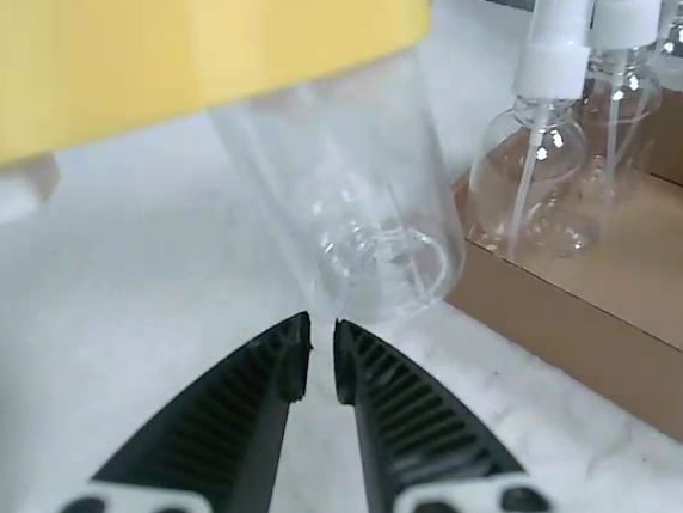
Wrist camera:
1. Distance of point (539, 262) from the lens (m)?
approximately 0.302 m
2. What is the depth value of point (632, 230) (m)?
approximately 0.317 m
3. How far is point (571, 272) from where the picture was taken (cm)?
approximately 29.9 cm
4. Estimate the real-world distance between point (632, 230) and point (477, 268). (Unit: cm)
approximately 13.2 cm
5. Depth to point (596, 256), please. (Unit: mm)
approximately 305 mm
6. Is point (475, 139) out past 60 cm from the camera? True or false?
false
